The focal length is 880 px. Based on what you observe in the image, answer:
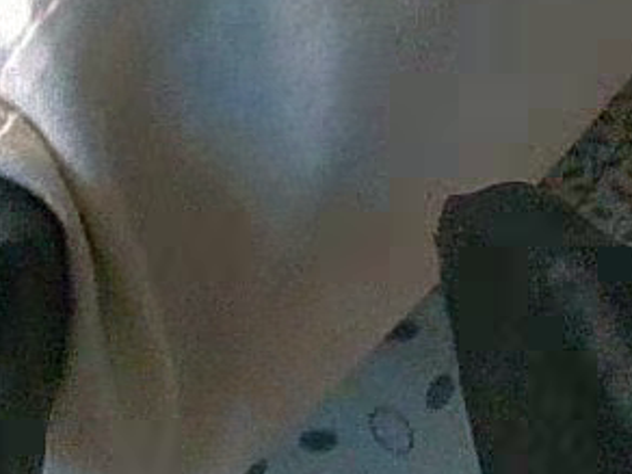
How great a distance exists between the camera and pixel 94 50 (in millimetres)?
81

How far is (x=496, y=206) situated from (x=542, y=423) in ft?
0.074

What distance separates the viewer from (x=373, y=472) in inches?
7.82

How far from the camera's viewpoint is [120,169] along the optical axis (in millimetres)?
88

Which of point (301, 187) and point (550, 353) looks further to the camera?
point (301, 187)

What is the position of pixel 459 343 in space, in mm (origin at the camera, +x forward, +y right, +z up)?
(99, 15, -11)

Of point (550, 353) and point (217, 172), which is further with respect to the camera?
point (217, 172)

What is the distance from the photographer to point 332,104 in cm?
10.2

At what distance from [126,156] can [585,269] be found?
44 mm

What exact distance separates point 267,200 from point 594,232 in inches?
1.40

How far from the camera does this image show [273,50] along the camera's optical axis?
9.5 centimetres

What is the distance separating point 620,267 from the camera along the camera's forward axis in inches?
3.06

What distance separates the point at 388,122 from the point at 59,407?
51 millimetres

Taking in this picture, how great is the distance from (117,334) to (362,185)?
1.37 inches

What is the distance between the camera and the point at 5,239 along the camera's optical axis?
0.253ft

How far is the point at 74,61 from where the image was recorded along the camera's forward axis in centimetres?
8.1

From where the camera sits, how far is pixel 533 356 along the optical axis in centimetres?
7.9

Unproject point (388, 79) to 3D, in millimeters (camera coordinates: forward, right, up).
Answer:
(107, 8, 19)

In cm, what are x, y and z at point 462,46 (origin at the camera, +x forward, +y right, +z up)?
(11.5, 1.8, 2.5)
